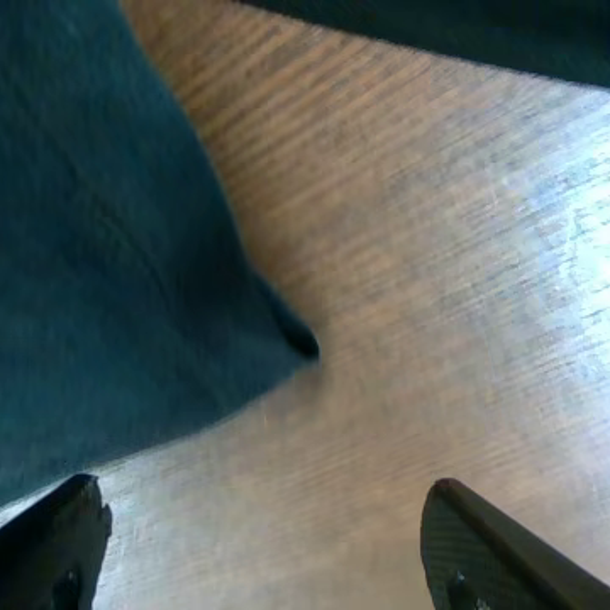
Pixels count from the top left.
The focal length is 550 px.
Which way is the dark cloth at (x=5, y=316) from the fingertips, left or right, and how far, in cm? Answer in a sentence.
The lateral offset of the dark cloth at (x=5, y=316) from the gripper fingertips is 5.6 centimetres left.
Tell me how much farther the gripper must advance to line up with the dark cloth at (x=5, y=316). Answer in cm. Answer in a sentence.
Looking down the gripper's axis, the fingertips are behind the dark cloth at (x=5, y=316) by 3.5 centimetres.
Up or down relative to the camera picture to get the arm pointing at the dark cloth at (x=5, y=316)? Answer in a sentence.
To face the dark cloth at (x=5, y=316) head-on, the arm should shift in its camera frame up.
